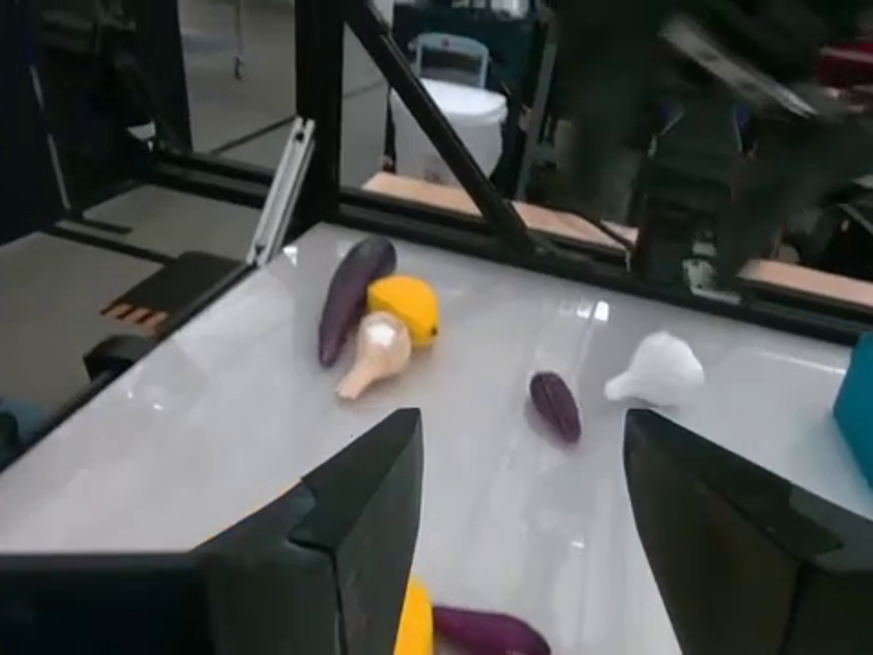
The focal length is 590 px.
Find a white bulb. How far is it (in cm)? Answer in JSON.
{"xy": [657, 368], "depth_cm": 42.8}
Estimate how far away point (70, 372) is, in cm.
163.8
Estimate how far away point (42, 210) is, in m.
2.346
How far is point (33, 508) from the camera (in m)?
0.300
